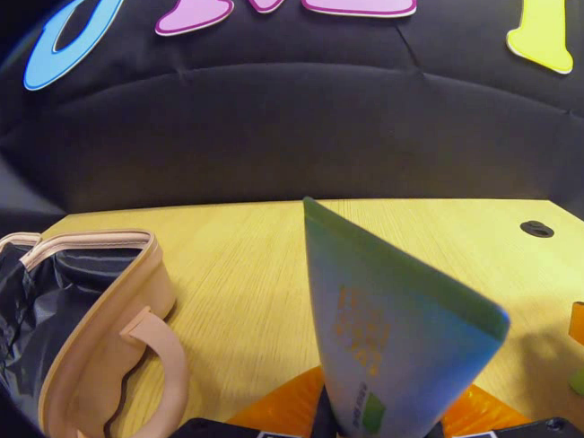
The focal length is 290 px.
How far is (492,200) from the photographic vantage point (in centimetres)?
40.9

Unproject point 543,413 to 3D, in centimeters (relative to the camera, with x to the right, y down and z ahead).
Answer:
(14.0, 13.9, 8.3)

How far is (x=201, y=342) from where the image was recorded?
0.203m

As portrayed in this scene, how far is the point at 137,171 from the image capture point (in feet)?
1.500

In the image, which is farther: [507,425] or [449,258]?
[449,258]

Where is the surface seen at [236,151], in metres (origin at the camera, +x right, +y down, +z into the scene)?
(-0.088, -0.113, 0.418)

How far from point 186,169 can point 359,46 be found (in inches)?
12.87

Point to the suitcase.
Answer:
[76, 328]

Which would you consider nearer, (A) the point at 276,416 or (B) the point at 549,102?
(A) the point at 276,416

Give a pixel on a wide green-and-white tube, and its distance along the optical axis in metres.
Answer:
(390, 337), 0.053 metres

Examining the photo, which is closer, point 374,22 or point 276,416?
point 276,416

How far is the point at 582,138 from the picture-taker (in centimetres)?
30.2

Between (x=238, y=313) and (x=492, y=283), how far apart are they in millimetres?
238

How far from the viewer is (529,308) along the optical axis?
17.4cm

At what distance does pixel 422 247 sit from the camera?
0.295 meters

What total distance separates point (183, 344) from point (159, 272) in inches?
2.63

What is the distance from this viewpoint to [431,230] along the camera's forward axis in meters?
0.332

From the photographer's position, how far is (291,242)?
340mm

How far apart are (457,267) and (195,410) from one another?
0.274 metres
